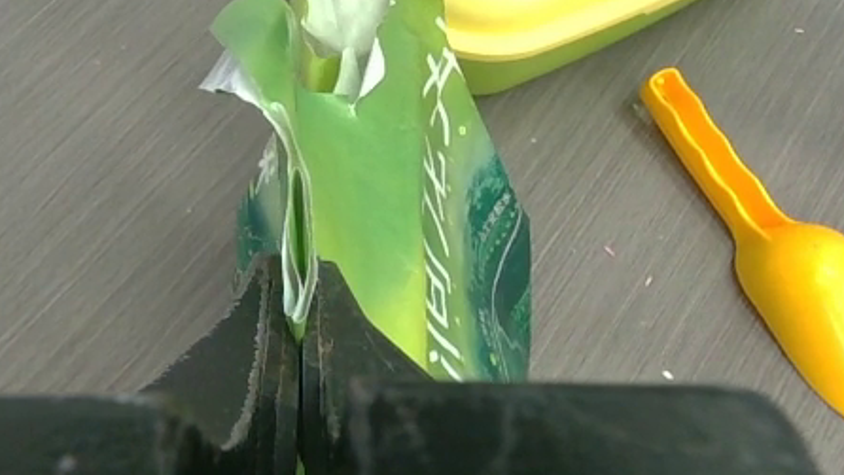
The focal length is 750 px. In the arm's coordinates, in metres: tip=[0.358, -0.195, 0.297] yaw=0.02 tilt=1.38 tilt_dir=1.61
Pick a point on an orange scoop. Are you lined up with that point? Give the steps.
Orange scoop: at (807, 275)
Where the gripper would land if lowered straight down: (297, 274)
Offset right in the picture ≈ 0.252 m
Offset up in the picture ≈ 0.091 m
Picture right, in the arm's axes = (cos(yaw), sin(yaw)) = (cos(0.02), sin(0.02)) = (1.000, 0.020)
Picture up, in the arm's axes = (-sin(yaw), cos(yaw)) = (-0.020, 1.000)
Move = offset right × picture right + offset up × picture up = 0.252 × (1.000, 0.020) + 0.091 × (-0.020, 1.000) = (0.250, 0.096) m
Target = tip + move = (0.358, -0.195) + (0.250, 0.096) = (0.608, -0.099) m
Distance to move = √(0.250² + 0.096²) = 0.268 m
Lined up (within 0.02 m)? 0.268 ≥ 0.02, so no
